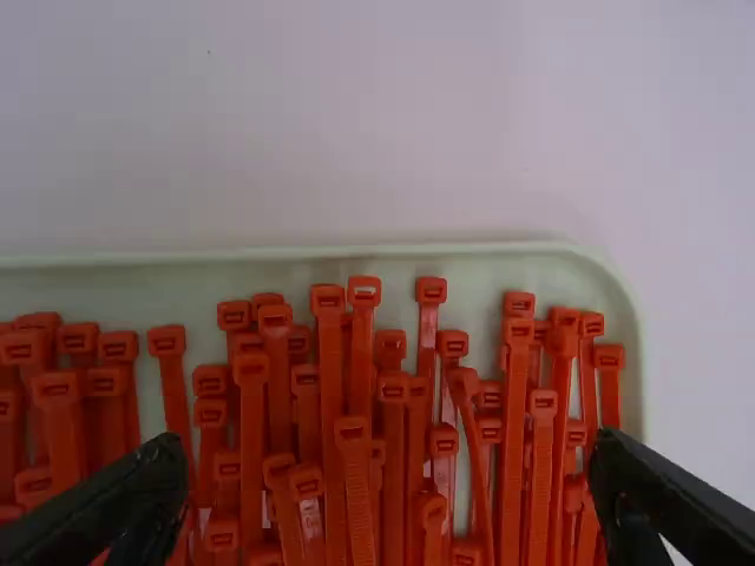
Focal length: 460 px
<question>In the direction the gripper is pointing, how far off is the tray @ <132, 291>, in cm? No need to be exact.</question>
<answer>Counting only the direction the gripper points, the tray @ <132, 291> is ahead of the jaw tips by 5 centimeters.</answer>
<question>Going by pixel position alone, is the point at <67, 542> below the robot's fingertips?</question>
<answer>Yes.</answer>
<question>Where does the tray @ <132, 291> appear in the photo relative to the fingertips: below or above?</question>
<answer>In the photo, the tray @ <132, 291> is above the fingertips.</answer>
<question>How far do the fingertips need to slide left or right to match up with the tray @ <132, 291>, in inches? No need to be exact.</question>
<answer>Lining my fingers up with the tray @ <132, 291> takes a sideways move of 3 inches left.</answer>
